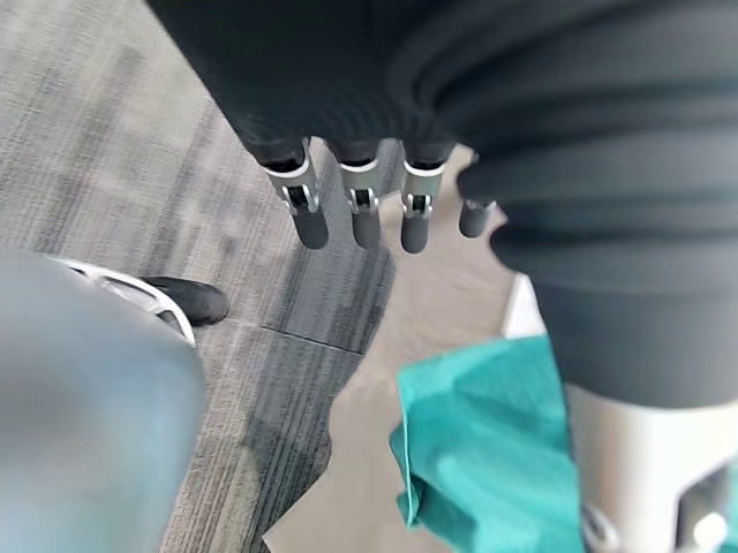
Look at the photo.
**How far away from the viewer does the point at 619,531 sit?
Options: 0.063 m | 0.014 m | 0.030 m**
0.063 m

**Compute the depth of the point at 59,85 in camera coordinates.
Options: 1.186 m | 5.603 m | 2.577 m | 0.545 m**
0.545 m

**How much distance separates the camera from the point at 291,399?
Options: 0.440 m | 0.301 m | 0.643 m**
0.643 m

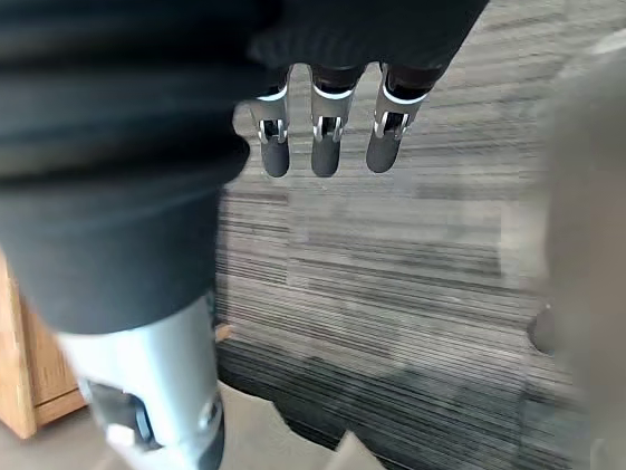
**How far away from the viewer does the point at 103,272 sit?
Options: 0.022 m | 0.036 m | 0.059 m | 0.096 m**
0.059 m

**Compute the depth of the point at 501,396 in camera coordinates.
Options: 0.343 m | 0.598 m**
0.598 m

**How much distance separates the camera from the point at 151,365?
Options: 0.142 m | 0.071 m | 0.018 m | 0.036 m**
0.071 m

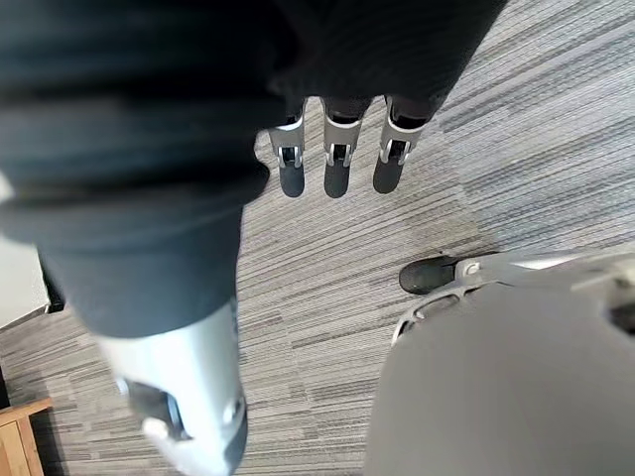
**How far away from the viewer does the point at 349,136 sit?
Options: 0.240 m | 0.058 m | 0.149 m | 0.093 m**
0.149 m

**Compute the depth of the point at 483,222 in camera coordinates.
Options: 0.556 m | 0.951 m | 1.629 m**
0.556 m

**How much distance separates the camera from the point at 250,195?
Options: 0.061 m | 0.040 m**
0.061 m

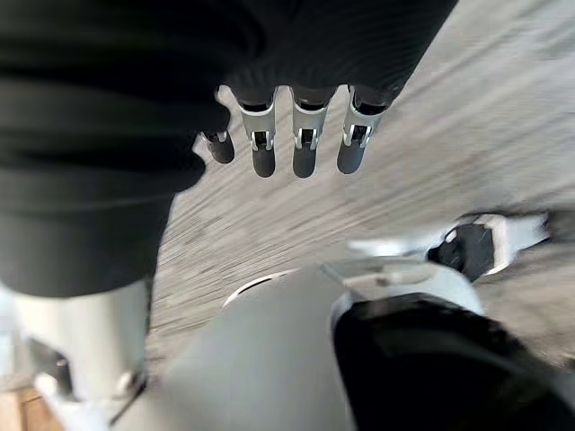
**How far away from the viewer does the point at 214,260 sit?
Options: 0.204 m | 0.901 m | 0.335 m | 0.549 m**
0.901 m

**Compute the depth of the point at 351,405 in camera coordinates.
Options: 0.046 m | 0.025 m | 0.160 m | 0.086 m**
0.086 m

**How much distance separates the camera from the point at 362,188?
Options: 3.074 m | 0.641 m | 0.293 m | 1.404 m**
0.641 m

